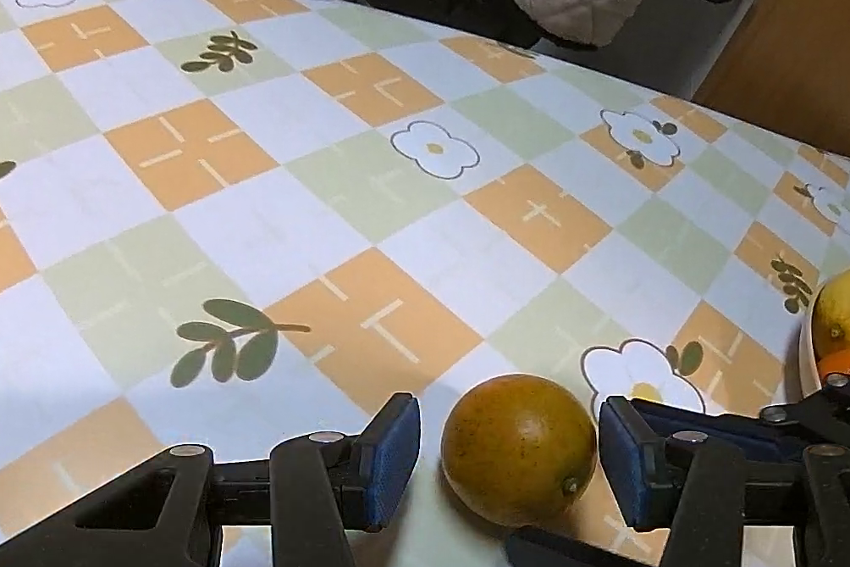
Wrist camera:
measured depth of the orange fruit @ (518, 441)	6 in
